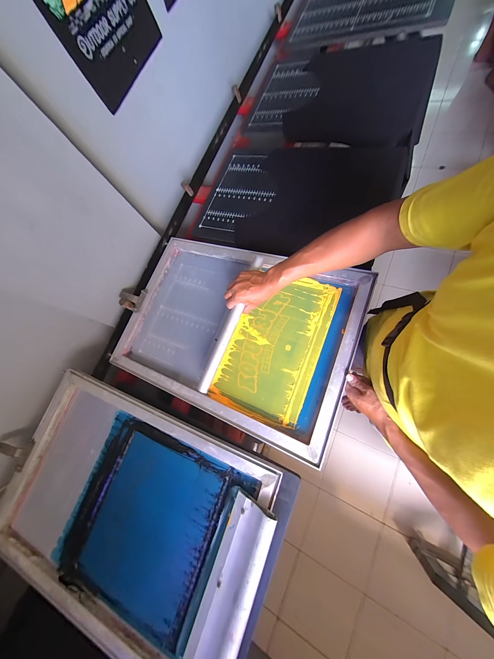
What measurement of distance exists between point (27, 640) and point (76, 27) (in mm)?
1542

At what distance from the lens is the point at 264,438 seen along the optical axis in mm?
513

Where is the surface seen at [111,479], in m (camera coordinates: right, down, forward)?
(-0.346, 0.382, 0.576)

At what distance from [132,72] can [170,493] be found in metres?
1.184

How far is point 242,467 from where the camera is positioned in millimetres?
513

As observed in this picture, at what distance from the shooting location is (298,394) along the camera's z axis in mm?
540

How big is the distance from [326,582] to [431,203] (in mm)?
1531

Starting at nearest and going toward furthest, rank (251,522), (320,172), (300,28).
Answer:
(251,522)
(320,172)
(300,28)

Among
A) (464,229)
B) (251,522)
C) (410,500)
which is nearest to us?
(464,229)

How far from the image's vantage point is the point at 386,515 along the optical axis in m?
1.045

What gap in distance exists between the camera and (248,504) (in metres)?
0.481

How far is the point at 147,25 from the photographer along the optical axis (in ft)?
2.228

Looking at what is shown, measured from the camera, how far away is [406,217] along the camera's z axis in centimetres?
32.0

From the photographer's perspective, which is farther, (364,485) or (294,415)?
(364,485)

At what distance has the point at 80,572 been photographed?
530mm

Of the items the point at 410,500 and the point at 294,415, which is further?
the point at 410,500

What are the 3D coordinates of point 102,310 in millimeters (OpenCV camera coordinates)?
(-461, -61, 720)

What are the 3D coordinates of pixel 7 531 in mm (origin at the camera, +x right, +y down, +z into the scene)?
(-610, 516, 576)

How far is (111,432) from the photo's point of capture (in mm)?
619

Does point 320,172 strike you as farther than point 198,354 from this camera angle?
Yes

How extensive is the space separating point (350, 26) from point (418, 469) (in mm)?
1368

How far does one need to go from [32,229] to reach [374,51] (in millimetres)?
1221

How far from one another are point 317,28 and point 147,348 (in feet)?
4.315
